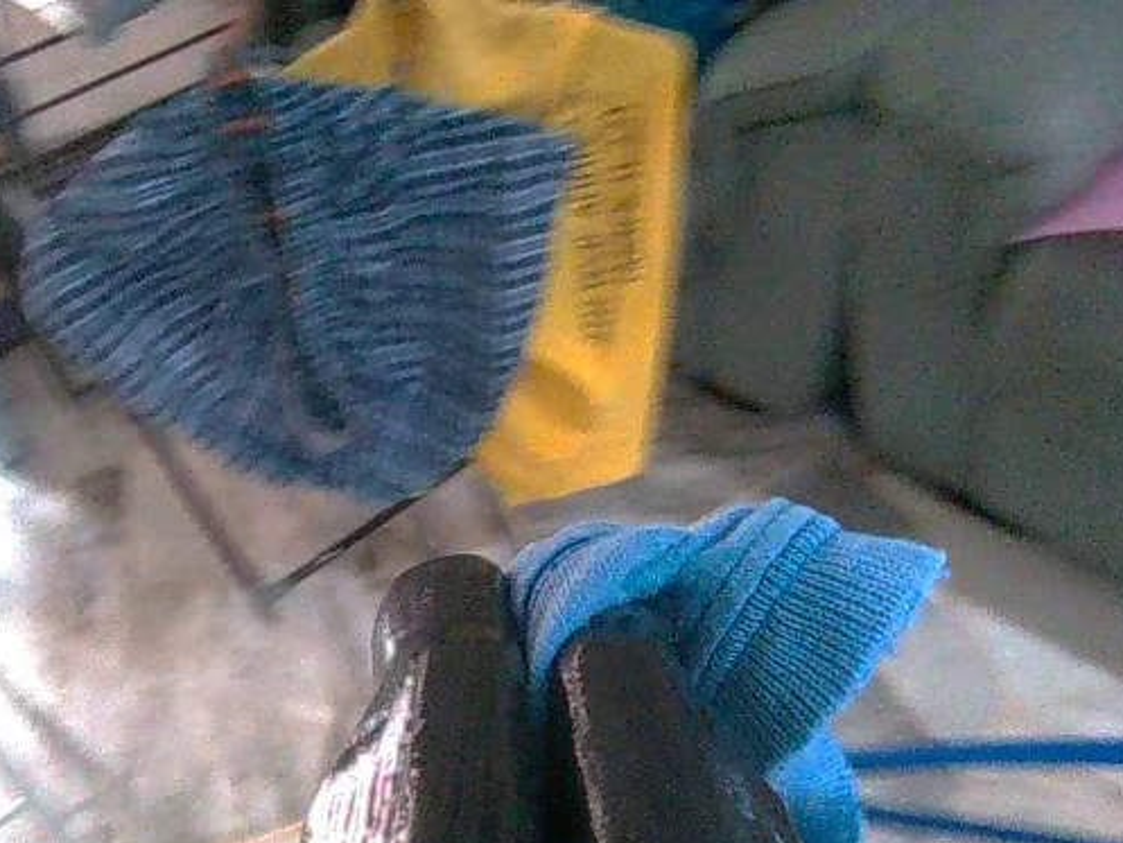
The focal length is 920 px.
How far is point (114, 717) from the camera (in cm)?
117.7
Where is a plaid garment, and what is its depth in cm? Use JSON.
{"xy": [306, 288], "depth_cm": 67.6}
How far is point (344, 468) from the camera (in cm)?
78.4
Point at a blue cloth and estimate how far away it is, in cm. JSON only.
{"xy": [778, 609], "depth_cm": 8.2}
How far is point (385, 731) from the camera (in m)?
0.067
